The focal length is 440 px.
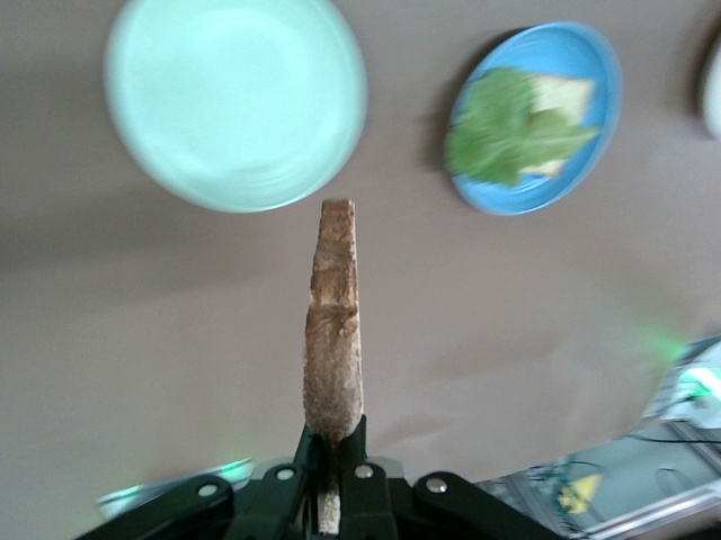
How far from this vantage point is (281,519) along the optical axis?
92mm

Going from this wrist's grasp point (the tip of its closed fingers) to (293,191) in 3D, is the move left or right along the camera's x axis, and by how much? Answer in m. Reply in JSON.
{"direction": "left", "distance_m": 0.059}

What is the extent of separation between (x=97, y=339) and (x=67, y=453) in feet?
0.62

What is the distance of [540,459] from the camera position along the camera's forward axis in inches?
36.08

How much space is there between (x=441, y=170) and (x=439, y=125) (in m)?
0.05

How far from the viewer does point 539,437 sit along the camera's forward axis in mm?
863

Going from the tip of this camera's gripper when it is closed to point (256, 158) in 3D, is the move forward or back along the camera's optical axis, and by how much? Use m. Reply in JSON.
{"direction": "forward", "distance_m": 0.247}

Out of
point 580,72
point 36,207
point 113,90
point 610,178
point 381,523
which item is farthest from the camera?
point 610,178

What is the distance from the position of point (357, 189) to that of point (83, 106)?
10.02 inches

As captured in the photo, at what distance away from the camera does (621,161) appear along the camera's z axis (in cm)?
55.3

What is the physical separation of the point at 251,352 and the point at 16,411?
0.26m

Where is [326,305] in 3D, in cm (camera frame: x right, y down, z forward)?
(-1.2, 1.0, 14.3)

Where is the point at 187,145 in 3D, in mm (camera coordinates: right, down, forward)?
(-157, -115, 385)

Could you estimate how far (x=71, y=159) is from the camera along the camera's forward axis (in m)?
0.37

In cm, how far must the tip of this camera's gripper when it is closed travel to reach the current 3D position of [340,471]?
3.6

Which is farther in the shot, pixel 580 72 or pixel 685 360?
pixel 685 360

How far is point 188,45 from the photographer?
349 millimetres

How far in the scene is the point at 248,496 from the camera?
0.11 meters

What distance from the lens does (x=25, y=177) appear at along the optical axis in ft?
1.21

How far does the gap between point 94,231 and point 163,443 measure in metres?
0.32

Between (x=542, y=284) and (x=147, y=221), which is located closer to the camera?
(x=147, y=221)

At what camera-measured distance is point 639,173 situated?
0.57 meters

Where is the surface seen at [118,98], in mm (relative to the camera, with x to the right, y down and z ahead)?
(-199, -143, 351)

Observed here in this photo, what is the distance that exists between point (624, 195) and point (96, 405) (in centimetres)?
72.5

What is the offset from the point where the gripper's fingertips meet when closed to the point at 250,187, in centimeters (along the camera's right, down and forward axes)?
(-9.9, -14.6, 25.4)

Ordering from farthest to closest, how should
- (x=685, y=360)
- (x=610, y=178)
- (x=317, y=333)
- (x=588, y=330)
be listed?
(x=685, y=360) > (x=588, y=330) > (x=610, y=178) > (x=317, y=333)
